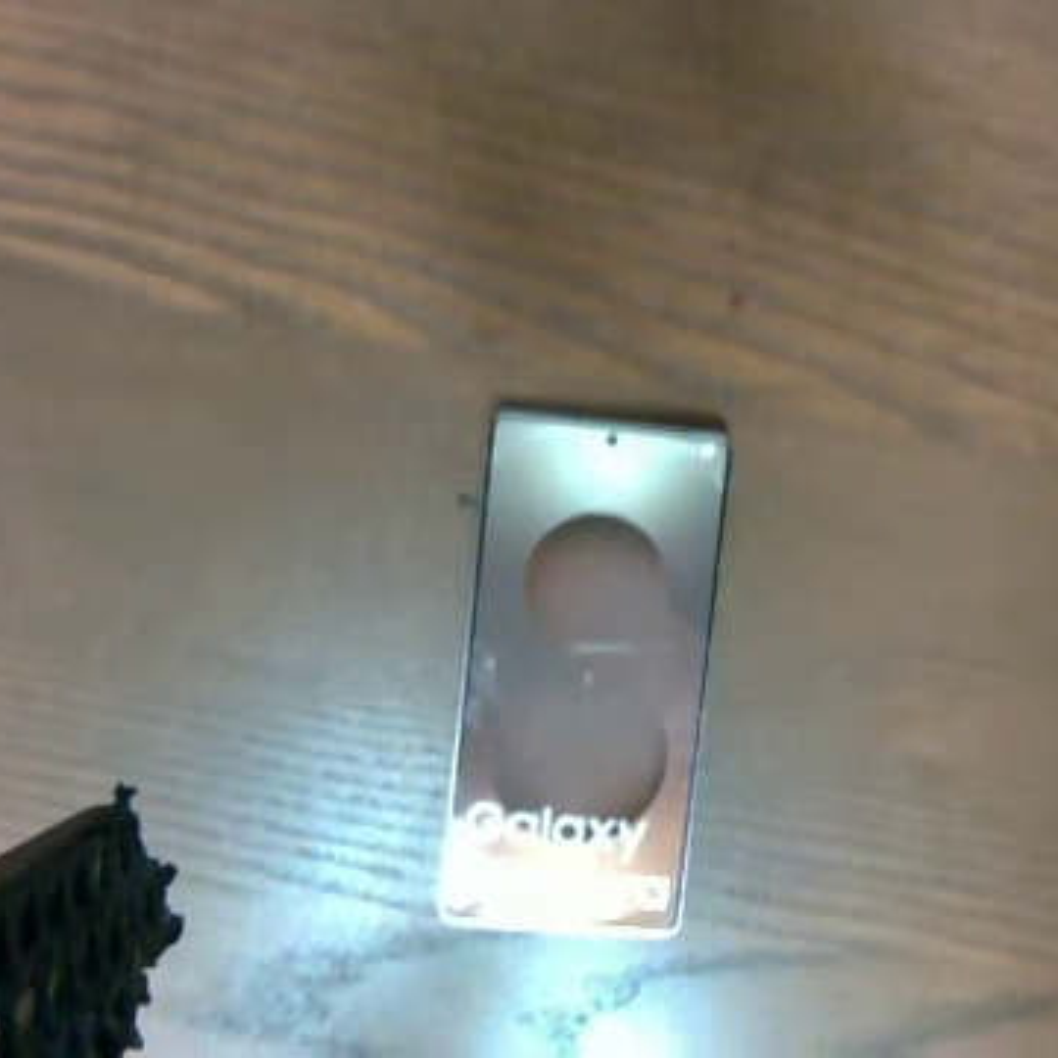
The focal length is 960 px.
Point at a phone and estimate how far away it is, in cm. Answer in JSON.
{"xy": [603, 486], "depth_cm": 29.9}
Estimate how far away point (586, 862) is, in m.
0.306
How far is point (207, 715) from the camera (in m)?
0.297
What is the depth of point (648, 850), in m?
0.308
